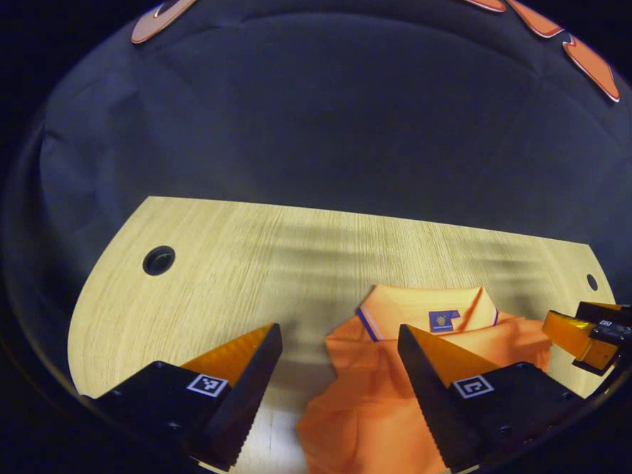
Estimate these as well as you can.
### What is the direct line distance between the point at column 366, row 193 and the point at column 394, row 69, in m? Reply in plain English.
distance from the point at column 366, row 193 to the point at column 394, row 69 is roughly 0.186m

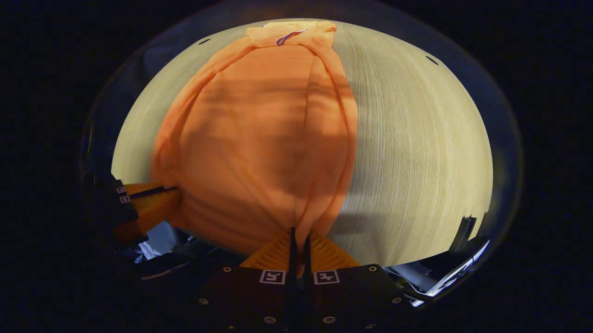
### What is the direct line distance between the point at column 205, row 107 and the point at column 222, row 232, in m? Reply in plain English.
distance from the point at column 205, row 107 to the point at column 222, row 232 is roughly 0.179m

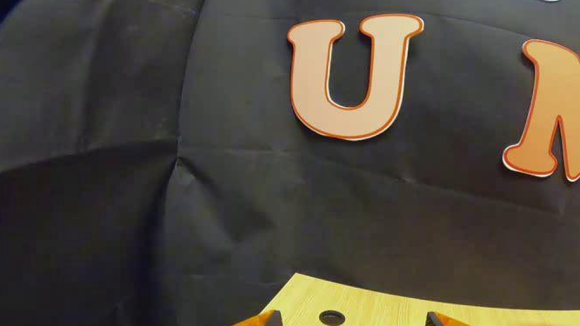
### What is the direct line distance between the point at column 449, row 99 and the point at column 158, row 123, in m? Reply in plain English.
distance from the point at column 449, row 99 to the point at column 158, row 123 is roughly 0.636m

